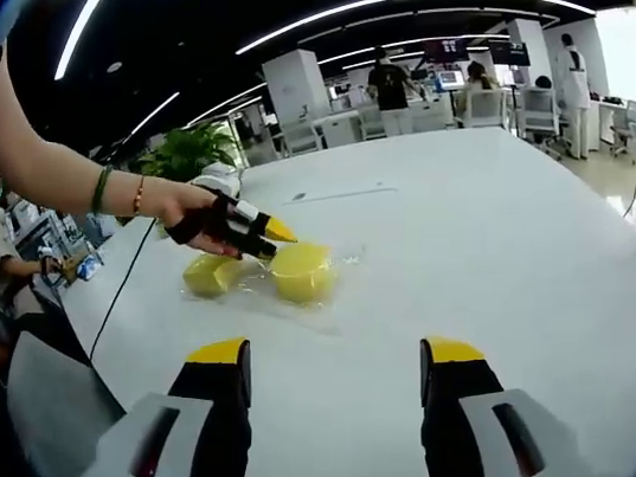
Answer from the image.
Length of the straight line joining the spot at (x=365, y=130) and the white table @ (x=522, y=250), in meters? -> Estimated: 3.113m.
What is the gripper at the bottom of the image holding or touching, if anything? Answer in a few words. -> Nothing, it is empty.
Could you estimate how far the squarer block @ (x=214, y=275) is from the camera, in meters? -> Roughly 0.354m from the viewpoint.
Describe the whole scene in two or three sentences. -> A white table in an open office has two yellow objects on it, with clear plastic around them. A person's arm reaches in from the left with a yellow-tipped gripper device on the hand, close to one of the objects, while another yellow-tipped gripper shows at the bottom. In the background there are people, desks, chairs, screens and a green plant under long strip lights.
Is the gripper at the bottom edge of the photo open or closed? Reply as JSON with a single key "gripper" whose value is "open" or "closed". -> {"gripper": "open"}
